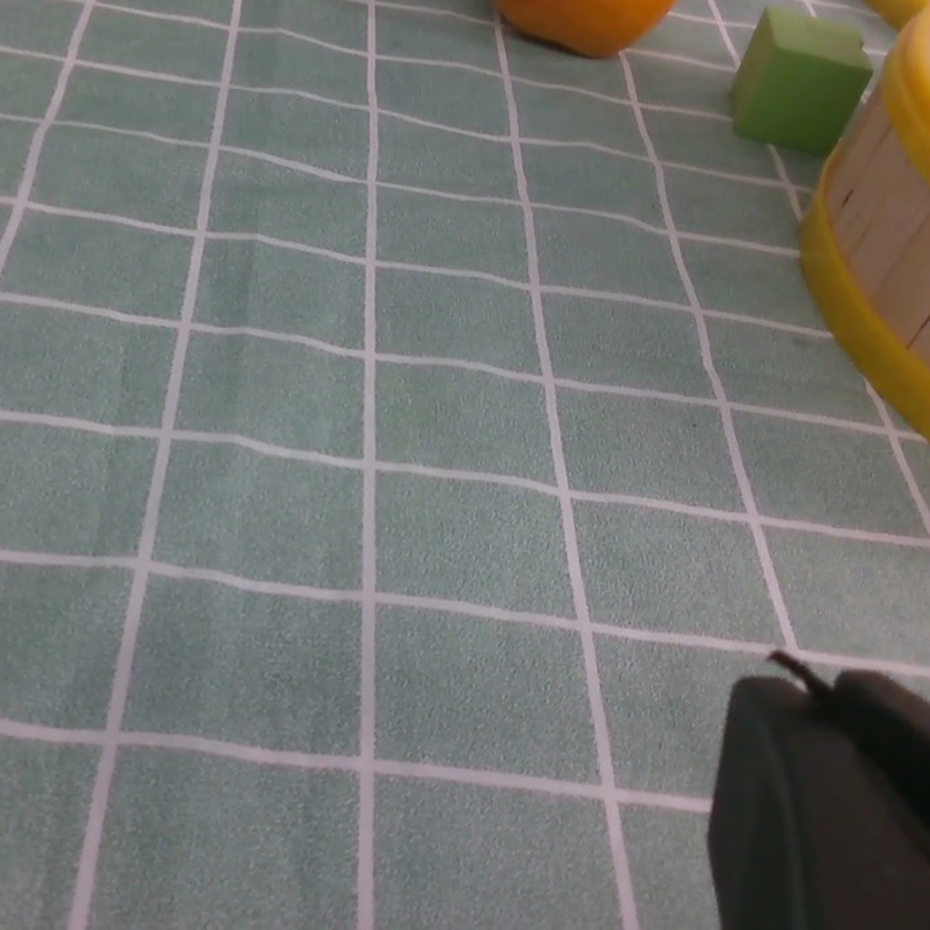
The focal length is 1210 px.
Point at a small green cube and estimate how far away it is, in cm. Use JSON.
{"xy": [805, 71], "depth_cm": 41.4}
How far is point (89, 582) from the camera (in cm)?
24.8
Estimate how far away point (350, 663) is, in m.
0.246
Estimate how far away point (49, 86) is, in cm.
37.7
